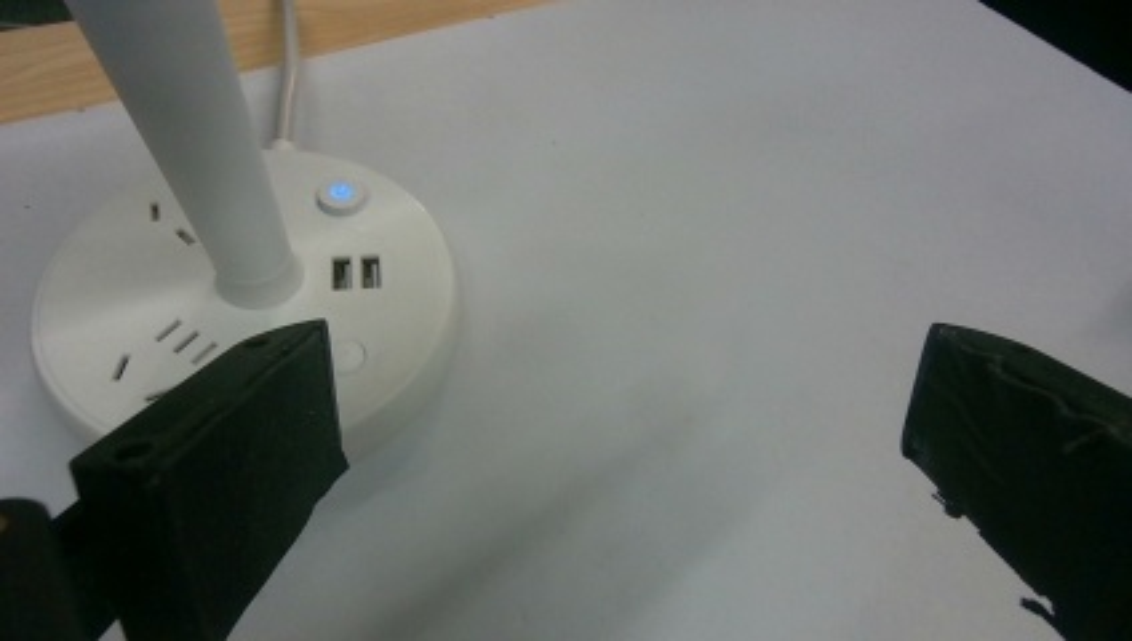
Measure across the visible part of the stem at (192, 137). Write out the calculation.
Real size ≈ 2.2 cm
Edge pixels: (156, 157), (247, 107)
Apparent size = √((247 - 156)² + (157 - 107)²) = 104 px
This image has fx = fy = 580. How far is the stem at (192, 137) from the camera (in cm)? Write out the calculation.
Depth = focal length · real size / apparent size = 580 · 2.2 / 104 = 12.3 cm
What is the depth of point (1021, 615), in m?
0.19
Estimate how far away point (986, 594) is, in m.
0.19
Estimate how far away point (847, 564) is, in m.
0.19
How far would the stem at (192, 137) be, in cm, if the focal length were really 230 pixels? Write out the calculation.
Depth = focal length · real size / apparent size = 230 · 2.2 / 104 = 4.9 cm
